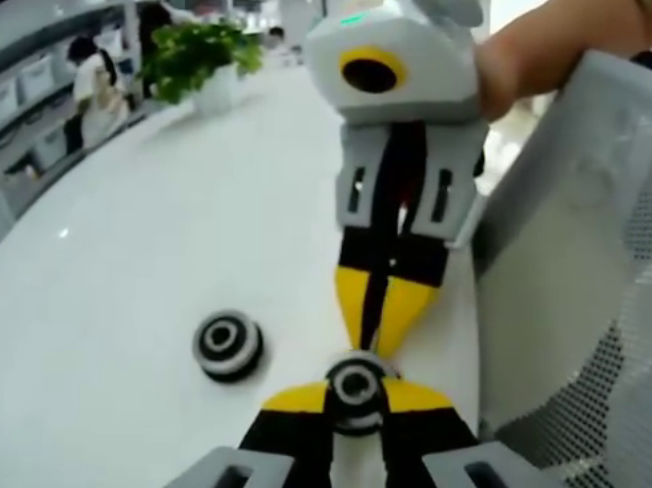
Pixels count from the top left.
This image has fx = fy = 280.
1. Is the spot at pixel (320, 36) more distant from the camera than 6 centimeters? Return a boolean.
true
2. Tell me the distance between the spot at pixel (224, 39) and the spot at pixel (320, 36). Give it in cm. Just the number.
67.5
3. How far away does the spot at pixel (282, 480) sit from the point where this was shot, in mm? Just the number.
47
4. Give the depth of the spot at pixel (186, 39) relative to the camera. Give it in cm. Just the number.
52.1
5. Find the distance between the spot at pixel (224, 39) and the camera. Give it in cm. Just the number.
53.6
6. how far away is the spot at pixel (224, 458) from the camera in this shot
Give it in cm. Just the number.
5.3
